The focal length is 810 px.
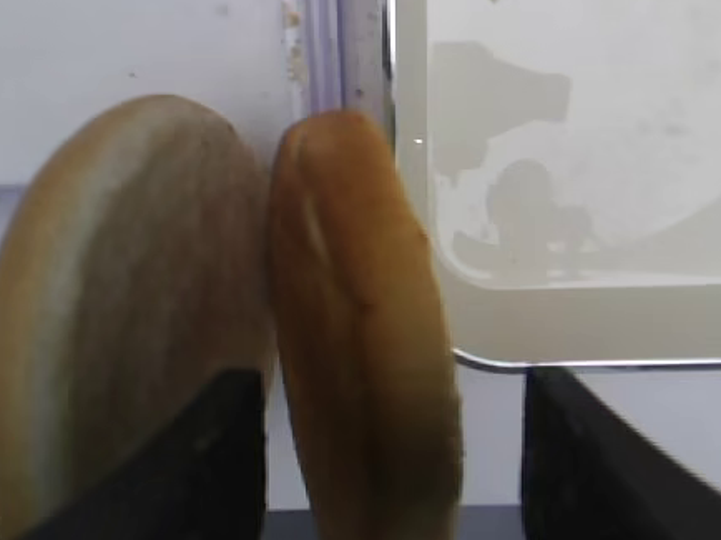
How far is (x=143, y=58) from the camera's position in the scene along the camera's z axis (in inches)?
7.52

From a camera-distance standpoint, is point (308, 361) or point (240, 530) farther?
point (308, 361)

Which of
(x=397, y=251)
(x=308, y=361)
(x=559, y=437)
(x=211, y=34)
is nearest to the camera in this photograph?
(x=559, y=437)

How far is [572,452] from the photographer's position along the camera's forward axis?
0.094m

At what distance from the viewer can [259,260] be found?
0.182m

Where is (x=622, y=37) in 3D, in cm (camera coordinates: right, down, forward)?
(6.1, -5.4, 18.7)

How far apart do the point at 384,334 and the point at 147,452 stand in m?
0.039

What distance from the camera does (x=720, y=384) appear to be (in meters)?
0.225

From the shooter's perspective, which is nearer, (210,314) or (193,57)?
(210,314)

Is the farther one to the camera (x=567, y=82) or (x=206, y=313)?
(x=567, y=82)

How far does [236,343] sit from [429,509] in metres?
0.063

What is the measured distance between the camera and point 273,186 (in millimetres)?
162

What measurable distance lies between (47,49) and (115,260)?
88mm

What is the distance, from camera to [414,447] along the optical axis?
119 millimetres

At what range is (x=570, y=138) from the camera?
0.644ft

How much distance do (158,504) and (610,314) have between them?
148 mm

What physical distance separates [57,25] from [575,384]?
0.145 meters

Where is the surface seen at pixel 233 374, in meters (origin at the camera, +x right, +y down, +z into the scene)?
(-0.018, 0.015, 0.116)

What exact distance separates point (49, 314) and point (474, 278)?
0.393 feet

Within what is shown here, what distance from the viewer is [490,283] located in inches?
8.31

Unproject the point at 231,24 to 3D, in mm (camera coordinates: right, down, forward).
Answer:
(-30, -57, 188)

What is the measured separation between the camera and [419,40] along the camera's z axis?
186 mm

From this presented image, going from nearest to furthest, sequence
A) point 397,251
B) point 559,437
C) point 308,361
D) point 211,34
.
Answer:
point 559,437 < point 397,251 < point 308,361 < point 211,34
